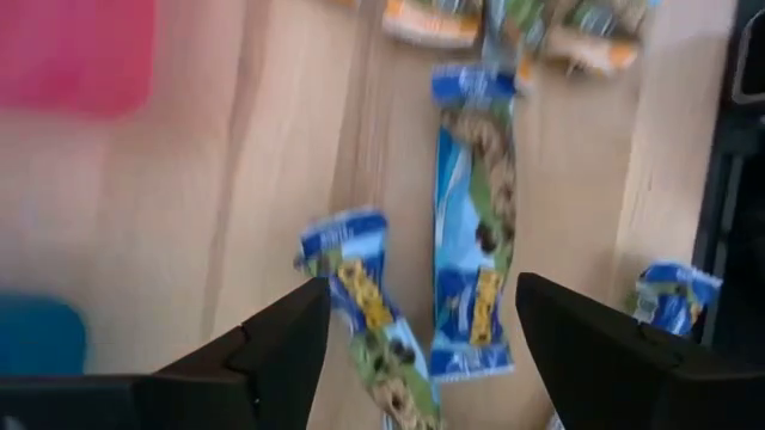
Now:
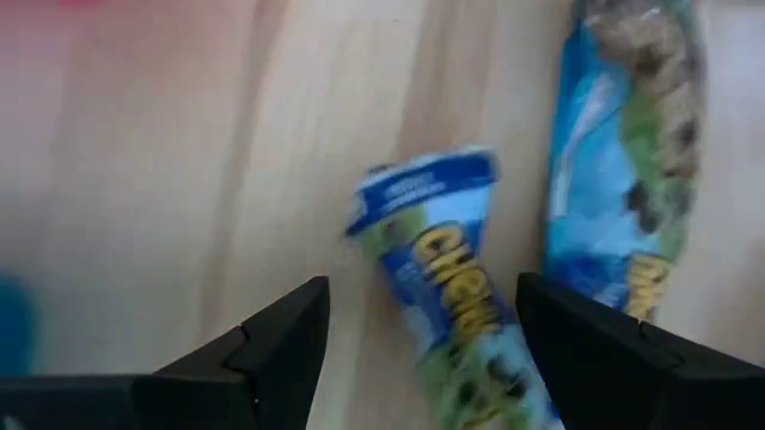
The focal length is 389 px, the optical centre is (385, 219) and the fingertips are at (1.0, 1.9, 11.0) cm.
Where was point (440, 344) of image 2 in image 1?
[359, 333]
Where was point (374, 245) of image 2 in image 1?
[313, 269]
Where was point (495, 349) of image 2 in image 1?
[391, 333]
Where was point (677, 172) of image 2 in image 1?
[503, 216]
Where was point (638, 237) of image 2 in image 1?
[484, 256]
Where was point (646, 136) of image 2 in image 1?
[484, 194]
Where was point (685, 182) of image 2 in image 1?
[508, 221]
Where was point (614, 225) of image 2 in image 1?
[470, 249]
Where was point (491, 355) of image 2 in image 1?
[389, 337]
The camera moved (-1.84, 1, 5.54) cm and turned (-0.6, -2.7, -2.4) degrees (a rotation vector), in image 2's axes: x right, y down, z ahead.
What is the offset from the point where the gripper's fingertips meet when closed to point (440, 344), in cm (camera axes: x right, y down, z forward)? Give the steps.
In image 1: (359, 333)
Lens distortion: small
Without the rotation = (359, 333) rotated by (0.6, 2.7, 2.4) degrees = (373, 328)
Shift in x = 373 - 440 = -67 px
Pixels from centre = 373 - 385 = -12 px
Depth = (focal length * move right - pixels from centre * move ahead) / shift = (389 * (-1.84) - (-12) * 5.54) / (-67) = (-715.76 - (-66.48)) / (-67) = -649.28 / (-67) = 9.7 cm
Right of the camera = (x - centre x) * depth / focal length = (440 - 385) * 9.7 / 389 = 1.4 cm
Down from the camera = (y - centre y) * depth / focal length = (344 - 219) * 9.7 / 389 = 3.1 cm
Offset = (right, down, depth) - fingertips = (1.4, 3.1, 9.7) - (1.0, 1.9, 11.0) = (0.4, 1.2, -1.3) cm
Between the fingers? yes
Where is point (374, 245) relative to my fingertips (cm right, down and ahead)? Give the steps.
In image 1: (313, 269)
Lens distortion: small
Without the rotation = (313, 269) rotated by (0.6, 2.7, 2.4) degrees = (330, 262)
Shift in x = 330 - 374 = -44 px
Pixels from centre = 330 - 385 = -55 px
Depth = (focal length * move right - pixels from centre * move ahead) / shift = (389 * (-1.84) - (-55) * 5.54) / (-44) = (-715.76 - (-304.7)) / (-44) = -411.06 / (-44) = 9.3 cm
Right of the camera = (x - centre x) * depth / focal length = (374 - 385) * 9.3 / 389 = -0.3 cm
Down from the camera = (y - centre y) * depth / focal length = (245 - 219) * 9.3 / 389 = 0.6 cm
Offset = (right, down, depth) - fingertips = (-0.3, 0.6, 9.3) - (1.0, 1.9, 11.0) = (-1.3, -1.3, -1.7) cm
Between the fingers? maybe
